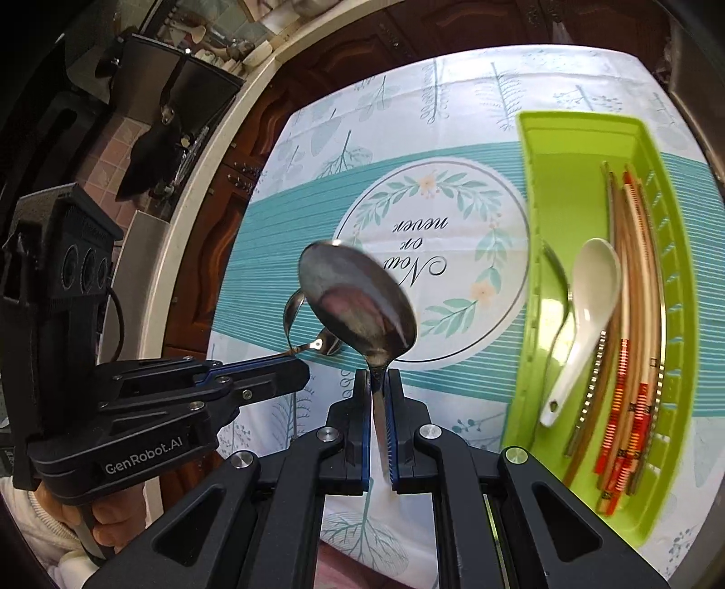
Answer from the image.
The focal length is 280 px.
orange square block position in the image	not visible
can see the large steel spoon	yes
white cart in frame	no
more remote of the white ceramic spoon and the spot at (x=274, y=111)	the spot at (x=274, y=111)
